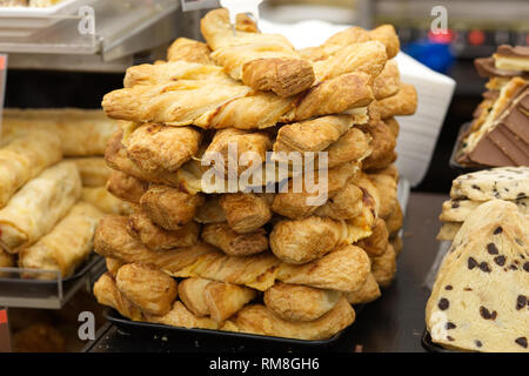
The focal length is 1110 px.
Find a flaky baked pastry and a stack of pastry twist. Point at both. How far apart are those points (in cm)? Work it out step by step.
Flaky baked pastry: pixel (232, 100), depth ≈ 74.9 cm
Stack of pastry twist: pixel (249, 221), depth ≈ 74.0 cm
Offset in the image plane ≈ 8.3 cm
Depth offset = 74.9 - 74.0 = 0.9 cm
Straight-line distance = √(offset in the image plane² + depth offset²) = √(8.3² + 0.9²) = 8.3 cm
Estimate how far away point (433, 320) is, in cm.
72.2
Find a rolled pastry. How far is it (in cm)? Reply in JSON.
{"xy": [235, 268], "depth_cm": 78.0}
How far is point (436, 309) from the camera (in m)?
0.726
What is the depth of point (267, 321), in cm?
78.0
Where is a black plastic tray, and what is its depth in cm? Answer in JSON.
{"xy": [216, 333], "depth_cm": 78.0}
